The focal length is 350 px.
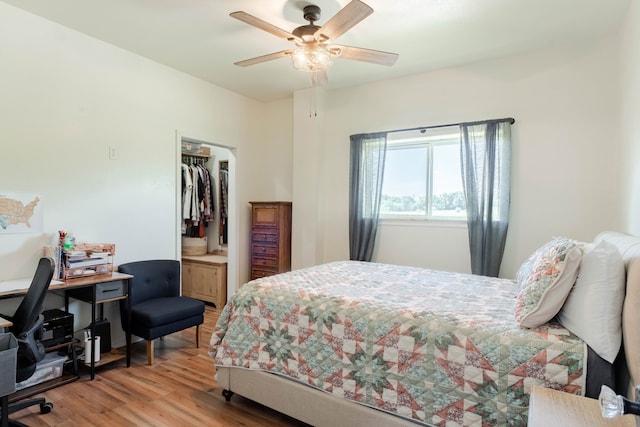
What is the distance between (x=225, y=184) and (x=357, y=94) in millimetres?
2288

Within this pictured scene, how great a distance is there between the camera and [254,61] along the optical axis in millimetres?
2672

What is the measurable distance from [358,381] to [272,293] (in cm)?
76

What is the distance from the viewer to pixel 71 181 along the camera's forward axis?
289 cm

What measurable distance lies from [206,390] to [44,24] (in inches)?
121

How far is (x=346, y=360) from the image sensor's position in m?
1.88

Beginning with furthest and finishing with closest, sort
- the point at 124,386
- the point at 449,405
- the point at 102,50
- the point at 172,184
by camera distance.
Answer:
the point at 172,184
the point at 102,50
the point at 124,386
the point at 449,405

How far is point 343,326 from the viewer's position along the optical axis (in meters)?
1.92

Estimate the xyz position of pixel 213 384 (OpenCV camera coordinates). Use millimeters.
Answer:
(-805, 1293, 2621)

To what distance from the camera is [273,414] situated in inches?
88.4

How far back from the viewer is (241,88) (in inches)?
169

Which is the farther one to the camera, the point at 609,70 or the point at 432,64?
the point at 432,64

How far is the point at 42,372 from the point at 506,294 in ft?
10.9

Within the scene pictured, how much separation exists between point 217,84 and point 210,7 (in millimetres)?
1681

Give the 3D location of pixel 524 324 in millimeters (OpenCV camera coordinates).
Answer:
(934, 507, 1583)

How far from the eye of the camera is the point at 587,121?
3.03 m

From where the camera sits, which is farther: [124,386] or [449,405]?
[124,386]

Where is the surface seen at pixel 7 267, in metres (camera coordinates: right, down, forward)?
(-2.30, 0.40, 2.55)

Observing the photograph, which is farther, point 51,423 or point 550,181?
point 550,181

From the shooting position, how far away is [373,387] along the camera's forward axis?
1.79 meters

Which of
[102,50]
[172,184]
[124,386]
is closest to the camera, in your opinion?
[124,386]

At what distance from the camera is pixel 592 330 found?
4.56 ft

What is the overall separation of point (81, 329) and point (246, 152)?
269 centimetres
